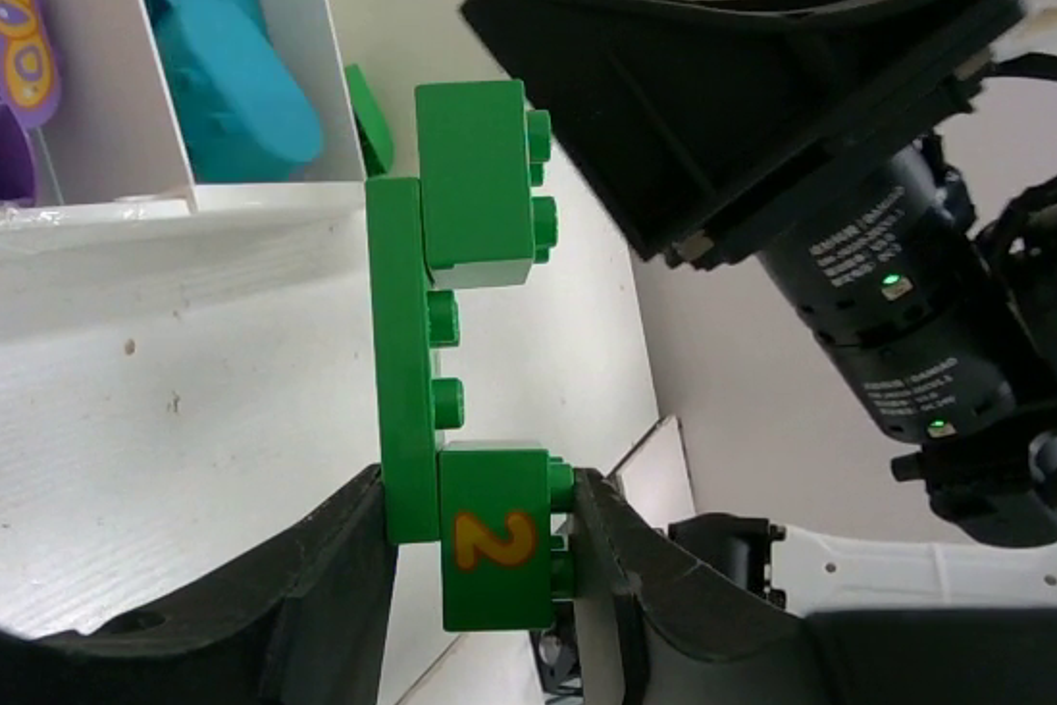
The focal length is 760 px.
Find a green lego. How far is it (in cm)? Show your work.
Pixel: (484, 149)
Edges: (481, 83), (494, 285)
Span in pixels = sqrt((494 - 481)^2 + (285 - 83)^2) = 202 px
Real span: about 3.5 cm
Distance = focal length * real span / span in pixels = 760 * 3.5 / 202 = 13.2 cm
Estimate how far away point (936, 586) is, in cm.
45.1
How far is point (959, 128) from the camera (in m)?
0.639
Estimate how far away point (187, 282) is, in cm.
29.5
